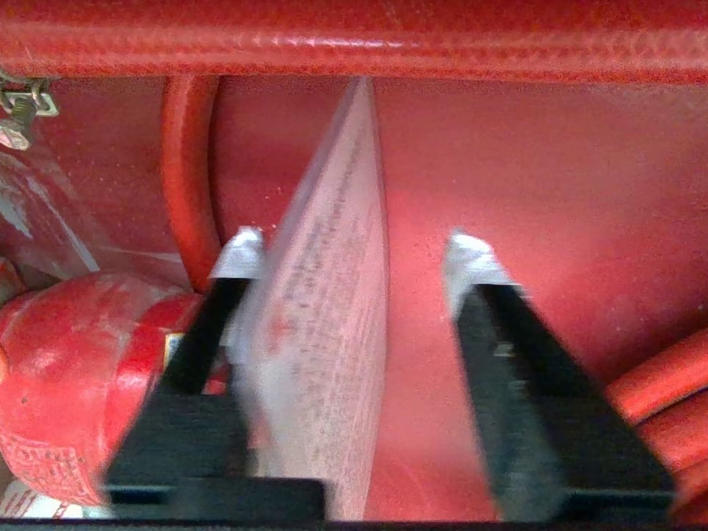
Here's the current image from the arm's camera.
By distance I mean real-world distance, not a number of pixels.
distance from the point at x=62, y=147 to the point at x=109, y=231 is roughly 5.2 centimeters
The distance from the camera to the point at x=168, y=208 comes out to 21.3 centimeters.
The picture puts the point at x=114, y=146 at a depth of 23.0 centimeters.
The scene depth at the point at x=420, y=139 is 19.7 centimeters.
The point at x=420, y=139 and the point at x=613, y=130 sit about 7.0 centimeters from each other.
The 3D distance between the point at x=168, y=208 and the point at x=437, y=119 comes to 12.4 centimeters.
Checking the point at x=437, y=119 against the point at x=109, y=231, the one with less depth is the point at x=437, y=119.
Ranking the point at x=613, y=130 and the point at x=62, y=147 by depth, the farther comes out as the point at x=62, y=147.
